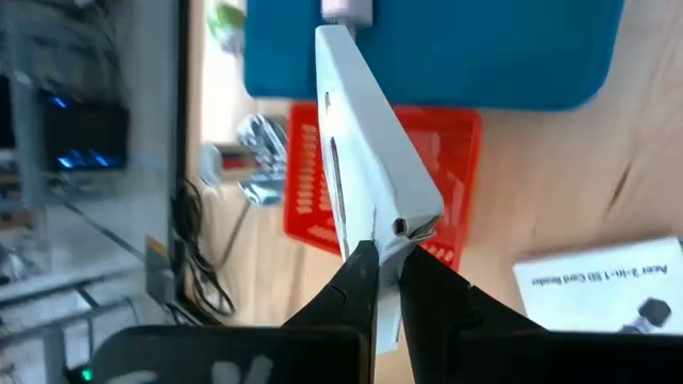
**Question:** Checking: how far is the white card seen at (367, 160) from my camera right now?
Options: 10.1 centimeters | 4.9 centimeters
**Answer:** 10.1 centimeters

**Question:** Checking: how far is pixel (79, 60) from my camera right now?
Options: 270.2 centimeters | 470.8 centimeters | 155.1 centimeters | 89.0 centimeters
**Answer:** 270.2 centimeters

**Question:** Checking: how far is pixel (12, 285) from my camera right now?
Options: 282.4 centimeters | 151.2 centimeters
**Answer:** 282.4 centimeters

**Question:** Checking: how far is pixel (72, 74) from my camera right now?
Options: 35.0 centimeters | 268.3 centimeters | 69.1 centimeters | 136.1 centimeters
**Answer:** 268.3 centimeters

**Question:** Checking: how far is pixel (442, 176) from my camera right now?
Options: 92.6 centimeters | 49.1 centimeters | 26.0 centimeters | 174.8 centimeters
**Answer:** 26.0 centimeters

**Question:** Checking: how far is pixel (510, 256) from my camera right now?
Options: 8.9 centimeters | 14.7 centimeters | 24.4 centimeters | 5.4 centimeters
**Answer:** 24.4 centimeters

